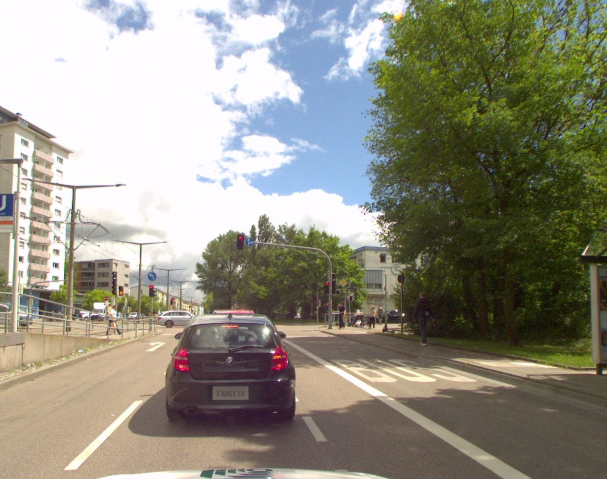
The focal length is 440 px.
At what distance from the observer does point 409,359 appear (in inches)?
507

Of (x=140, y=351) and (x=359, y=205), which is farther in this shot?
(x=359, y=205)

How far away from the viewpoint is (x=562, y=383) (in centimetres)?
816

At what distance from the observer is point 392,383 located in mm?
8549

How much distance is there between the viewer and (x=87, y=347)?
1346cm

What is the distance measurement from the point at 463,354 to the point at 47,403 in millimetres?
11029

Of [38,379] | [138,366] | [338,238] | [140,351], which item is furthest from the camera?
[338,238]

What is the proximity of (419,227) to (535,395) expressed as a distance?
8.34 meters

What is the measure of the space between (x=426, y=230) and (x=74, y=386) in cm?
1138

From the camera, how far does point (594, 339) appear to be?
997 centimetres

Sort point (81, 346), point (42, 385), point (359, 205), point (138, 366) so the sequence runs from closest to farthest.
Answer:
point (42, 385), point (138, 366), point (81, 346), point (359, 205)

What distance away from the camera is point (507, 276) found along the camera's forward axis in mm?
16879

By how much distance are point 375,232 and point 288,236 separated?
46.9 metres

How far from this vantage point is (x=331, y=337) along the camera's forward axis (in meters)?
21.5

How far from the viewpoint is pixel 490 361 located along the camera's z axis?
37.3ft

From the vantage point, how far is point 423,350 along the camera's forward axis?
14305 millimetres

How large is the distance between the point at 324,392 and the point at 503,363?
544 cm

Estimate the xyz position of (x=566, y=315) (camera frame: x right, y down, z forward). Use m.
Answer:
(9.75, 2.99, 18.50)

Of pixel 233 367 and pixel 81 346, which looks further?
pixel 81 346

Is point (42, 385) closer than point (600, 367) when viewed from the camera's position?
Yes

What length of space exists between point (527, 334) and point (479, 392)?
13.4m

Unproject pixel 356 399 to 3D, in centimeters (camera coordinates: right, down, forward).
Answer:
(80, 251, 700)

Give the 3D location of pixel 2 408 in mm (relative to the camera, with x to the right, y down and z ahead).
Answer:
(-4451, 2434, 5675)
